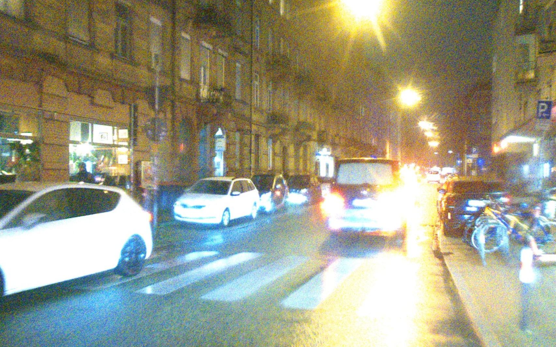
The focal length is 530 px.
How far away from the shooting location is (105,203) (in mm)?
7461

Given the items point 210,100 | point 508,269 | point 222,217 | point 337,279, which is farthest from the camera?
point 210,100

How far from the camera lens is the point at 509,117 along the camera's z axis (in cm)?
1240

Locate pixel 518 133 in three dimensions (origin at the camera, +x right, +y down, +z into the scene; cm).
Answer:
(562, -90, 1233)

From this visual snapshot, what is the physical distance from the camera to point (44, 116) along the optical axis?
1501 centimetres

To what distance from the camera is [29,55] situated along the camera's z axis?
14.4 meters

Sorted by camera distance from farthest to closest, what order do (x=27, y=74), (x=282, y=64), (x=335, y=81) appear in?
(x=335, y=81) → (x=282, y=64) → (x=27, y=74)

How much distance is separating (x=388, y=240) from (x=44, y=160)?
9.83 metres

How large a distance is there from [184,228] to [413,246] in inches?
270

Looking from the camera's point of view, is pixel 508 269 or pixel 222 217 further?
pixel 222 217

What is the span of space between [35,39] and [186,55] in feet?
31.2

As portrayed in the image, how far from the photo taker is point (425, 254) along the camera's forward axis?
10.2 metres

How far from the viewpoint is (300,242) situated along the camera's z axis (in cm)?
1196

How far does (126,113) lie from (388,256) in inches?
490

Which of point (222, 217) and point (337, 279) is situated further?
point (222, 217)

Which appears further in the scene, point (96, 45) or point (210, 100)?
point (210, 100)

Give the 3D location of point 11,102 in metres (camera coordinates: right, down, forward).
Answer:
(-6.98, -1.77, 13.77)

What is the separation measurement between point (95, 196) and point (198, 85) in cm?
1760

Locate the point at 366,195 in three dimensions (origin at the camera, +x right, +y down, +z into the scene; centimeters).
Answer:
(207, 49, 1222)

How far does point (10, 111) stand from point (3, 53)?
1.40 metres

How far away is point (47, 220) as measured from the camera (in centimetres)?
651

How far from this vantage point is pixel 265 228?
15100 millimetres

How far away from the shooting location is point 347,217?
12.2 metres
